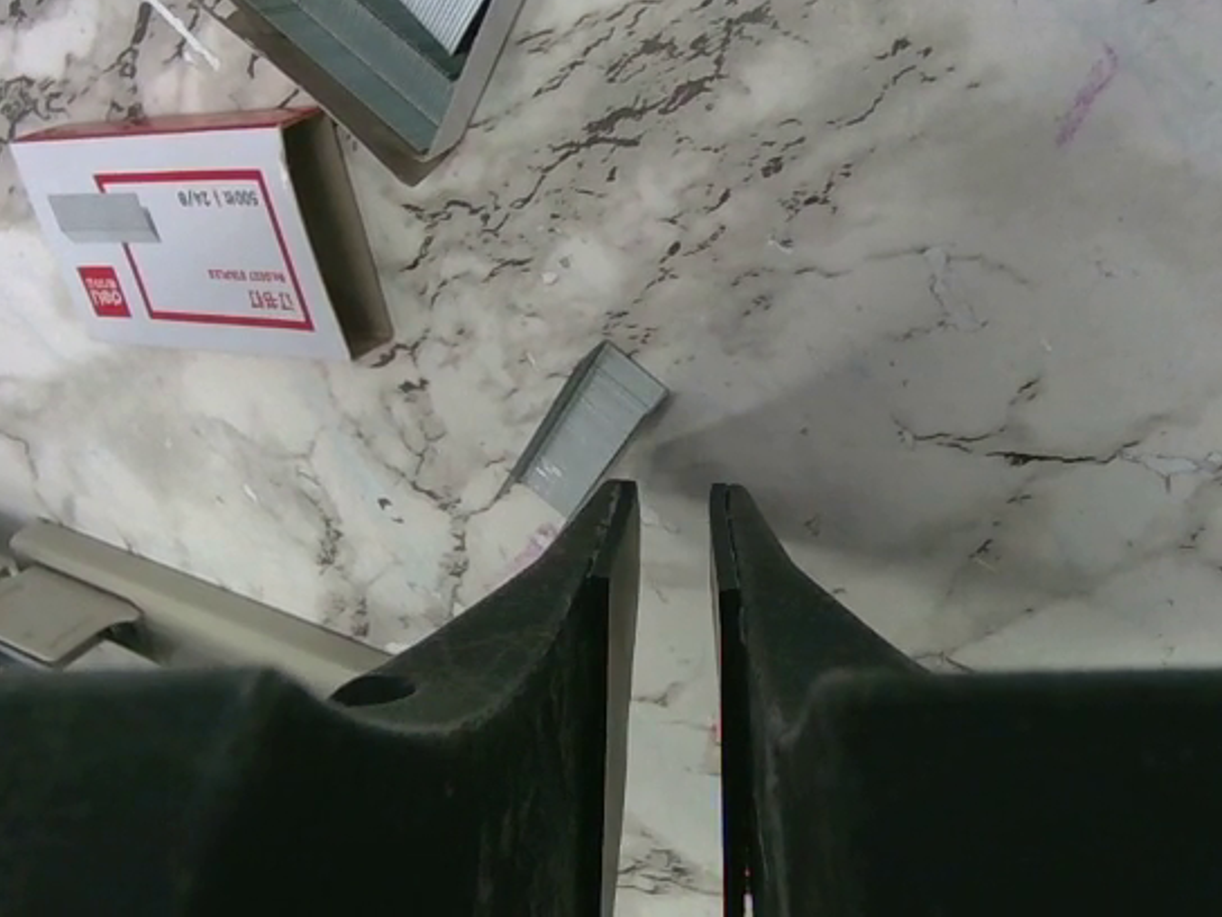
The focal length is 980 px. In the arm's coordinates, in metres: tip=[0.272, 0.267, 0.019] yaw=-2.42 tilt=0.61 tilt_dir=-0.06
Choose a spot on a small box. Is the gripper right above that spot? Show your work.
Small box: pixel (196, 210)
Spot straight below the gripper: (697, 490)
Error right in the picture ≈ -0.083 m
Error up in the picture ≈ 0.039 m
Picture right, in the arm's axes = (cos(yaw), sin(yaw)) = (cos(-2.42), sin(-2.42)) = (-0.751, -0.661)
Picture up, in the arm's axes = (-sin(yaw), cos(yaw)) = (0.661, -0.751)
Move = error right × picture right + error up × picture up = -0.083 × (-0.751, -0.661) + 0.039 × (0.661, -0.751) = (0.088, 0.026) m
Target = tip + move = (0.272, 0.267) + (0.088, 0.026) = (0.360, 0.293) m
Length of the move = √(0.088² + 0.026²) = 0.092 m
Lined up (within 0.02 m)? 0.092 ≥ 0.02, so no
